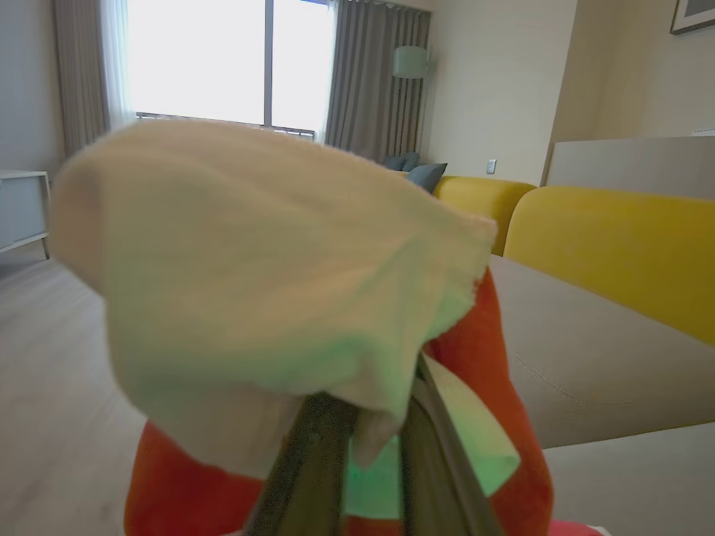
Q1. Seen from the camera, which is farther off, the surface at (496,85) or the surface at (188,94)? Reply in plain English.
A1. The surface at (188,94), by depth.

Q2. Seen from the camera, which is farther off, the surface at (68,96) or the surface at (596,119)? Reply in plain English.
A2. The surface at (68,96), by depth.

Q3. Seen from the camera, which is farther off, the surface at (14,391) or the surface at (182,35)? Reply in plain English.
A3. The surface at (182,35), by depth.

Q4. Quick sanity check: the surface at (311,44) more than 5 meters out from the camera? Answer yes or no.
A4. No.

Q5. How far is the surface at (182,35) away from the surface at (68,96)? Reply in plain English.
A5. It comes to 1.1 meters.

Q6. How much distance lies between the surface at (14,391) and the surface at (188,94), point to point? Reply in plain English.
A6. 3.2 meters or so.

